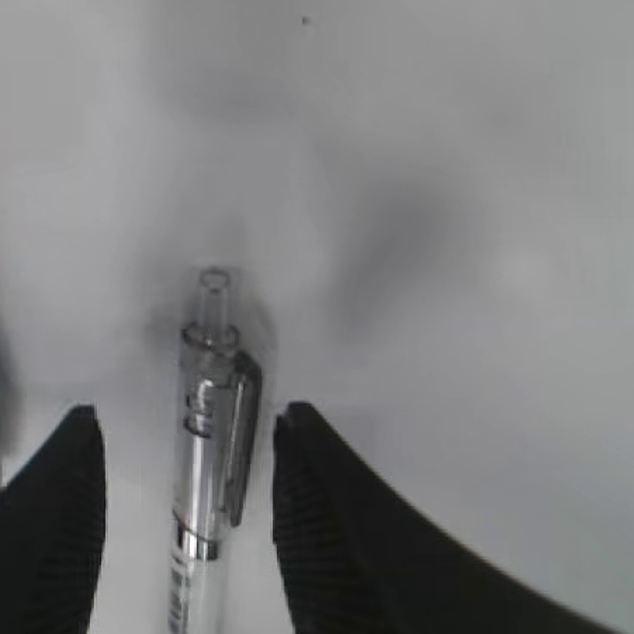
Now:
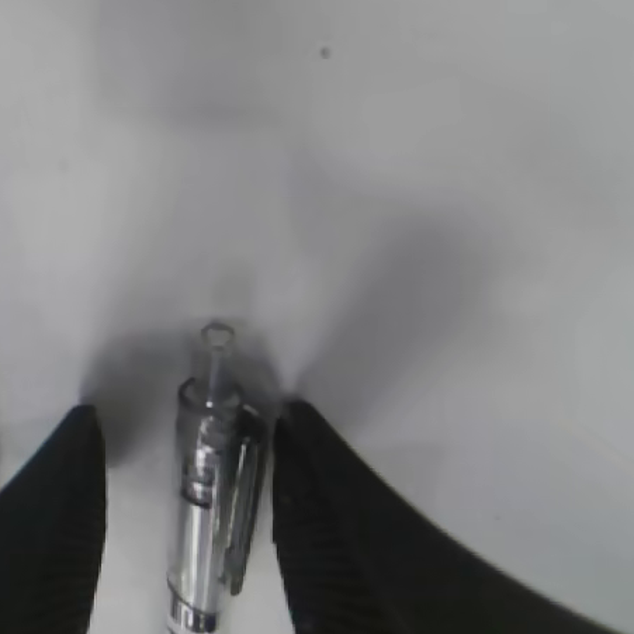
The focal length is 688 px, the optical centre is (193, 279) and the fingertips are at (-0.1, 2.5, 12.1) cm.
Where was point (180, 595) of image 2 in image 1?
[184, 524]
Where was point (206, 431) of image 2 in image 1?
[207, 366]
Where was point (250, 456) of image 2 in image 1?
[247, 394]
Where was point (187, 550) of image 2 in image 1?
[191, 480]
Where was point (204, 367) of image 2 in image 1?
[204, 309]
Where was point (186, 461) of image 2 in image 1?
[189, 396]
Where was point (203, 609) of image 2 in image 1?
[205, 537]
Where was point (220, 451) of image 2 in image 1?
[219, 386]
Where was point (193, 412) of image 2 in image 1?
[194, 349]
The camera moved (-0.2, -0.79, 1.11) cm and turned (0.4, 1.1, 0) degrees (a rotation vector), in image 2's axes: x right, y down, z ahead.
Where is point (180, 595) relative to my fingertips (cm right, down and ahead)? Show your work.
In image 1: (184, 524)
Lens distortion: small
Without the rotation = (184, 524) rotated by (-0.4, -1.1, 0) degrees = (171, 530)
Parallax in y = 530 − 595 = -65 px
Pixels from centre = 530 − 279 = 251 px
Depth = (focal length × move down − pixels from centre × move ahead) ÷ parallax = (688 × (-0.79) − 251 × 1.11) ÷ (-65) = (-543.52 − 278.61) ÷ (-65) = -822.13 ÷ (-65) = 12.6 cm
Right of the camera = (x − centre x) × depth ÷ focal length = (180 − 193) × 12.6 ÷ 688 = -0.2 cm
Down from the camera = (y − centre y) × depth ÷ focal length = (595 − 279) × 12.6 ÷ 688 = 5.8 cm
Offset = (right, down, depth) − fingertips = (-0.2, 5.8, 12.6) − (-0.1, 2.5, 12.1) = (-0.1, 3.3, 0.5) cm
Between the fingers? no
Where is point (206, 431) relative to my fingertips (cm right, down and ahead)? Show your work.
In image 1: (207, 366)
Lens distortion: small
Without the rotation = (207, 366) rotated by (-0.4, -1.1, 0) degrees = (194, 371)
Parallax in y = 371 − 431 = -60 px
Pixels from centre = 371 − 279 = 92 px
Depth = (focal length × move down − pixels from centre × move ahead) ÷ parallax = (688 × (-0.79) − 92 × 1.11) ÷ (-60) = (-543.52 − 102.12) ÷ (-60) = -645.64 ÷ (-60) = 10.8 cm
Right of the camera = (x − centre x) × depth ÷ focal length = (206 − 193) × 10.8 ÷ 688 = 0.2 cm
Down from the camera = (y − centre y) × depth ÷ focal length = (431 − 279) × 10.8 ÷ 688 = 2.4 cm
Offset = (right, down, depth) − fingertips = (0.2, 2.4, 10.8) − (-0.1, 2.5, 12.1) = (0.3, -0.1, -1.3) cm
Between the fingers? yes
